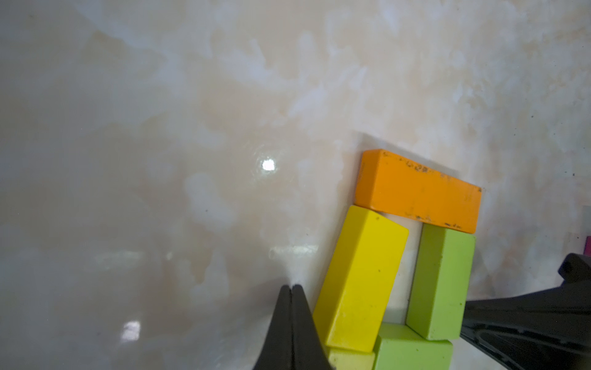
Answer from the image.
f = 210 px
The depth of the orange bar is eleven centimetres.
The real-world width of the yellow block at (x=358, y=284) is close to three centimetres.
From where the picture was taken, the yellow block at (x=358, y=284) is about ten centimetres away.
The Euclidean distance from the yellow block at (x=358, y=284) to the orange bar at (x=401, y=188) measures five centimetres.
